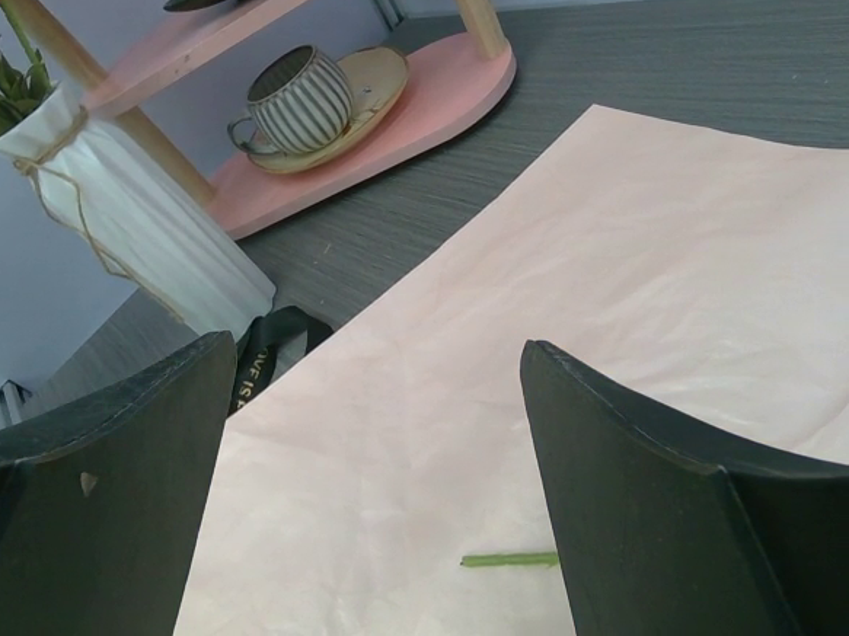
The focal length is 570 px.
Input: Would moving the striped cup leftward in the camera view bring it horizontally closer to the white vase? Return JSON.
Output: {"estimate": "yes"}
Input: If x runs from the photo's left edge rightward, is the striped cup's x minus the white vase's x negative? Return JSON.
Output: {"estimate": "no"}
